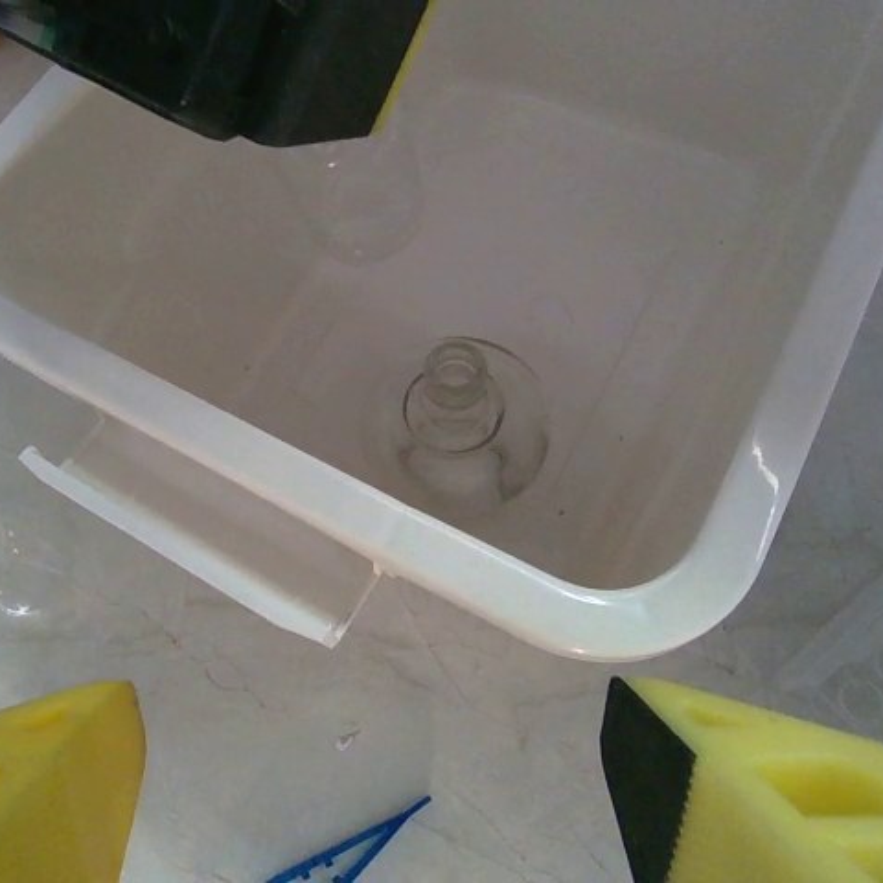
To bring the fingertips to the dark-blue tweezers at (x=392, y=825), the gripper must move one centimetre to the right, nineteen centimetres down and twelve centimetres forward.
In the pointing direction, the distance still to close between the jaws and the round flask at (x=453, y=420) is eighteen centimetres.
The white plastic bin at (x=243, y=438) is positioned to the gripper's left.
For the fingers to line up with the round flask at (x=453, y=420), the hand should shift three centimetres to the right.
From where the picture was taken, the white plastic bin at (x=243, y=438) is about seventeen centimetres away.
